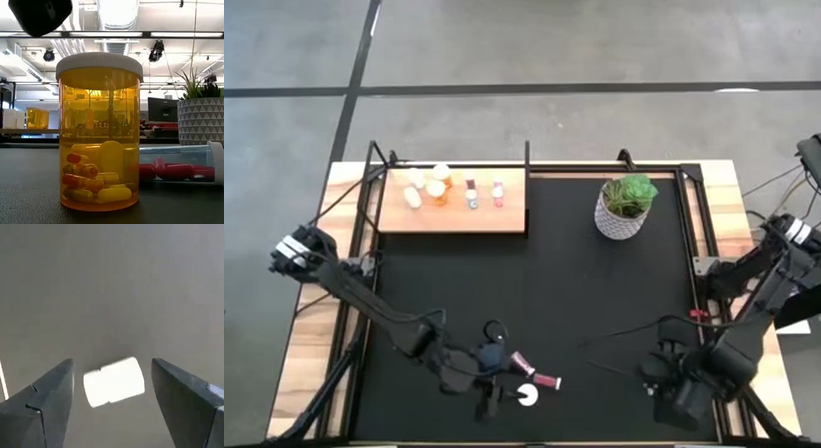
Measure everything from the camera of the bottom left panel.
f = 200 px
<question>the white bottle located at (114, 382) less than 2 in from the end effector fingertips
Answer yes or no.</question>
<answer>no</answer>
